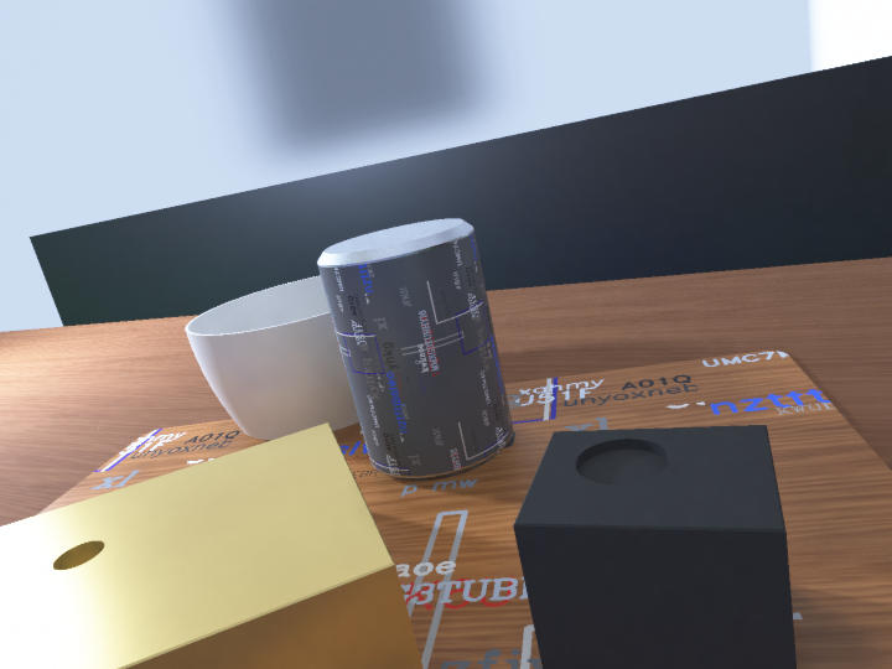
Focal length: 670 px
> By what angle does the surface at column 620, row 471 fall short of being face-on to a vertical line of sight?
0 degrees
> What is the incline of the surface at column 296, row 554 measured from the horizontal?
0 degrees
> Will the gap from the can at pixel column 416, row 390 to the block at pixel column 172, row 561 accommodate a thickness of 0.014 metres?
yes
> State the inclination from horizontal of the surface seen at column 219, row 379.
81 degrees
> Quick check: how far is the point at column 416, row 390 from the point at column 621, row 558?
0.147 metres
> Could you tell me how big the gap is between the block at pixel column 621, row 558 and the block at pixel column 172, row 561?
0.034 metres
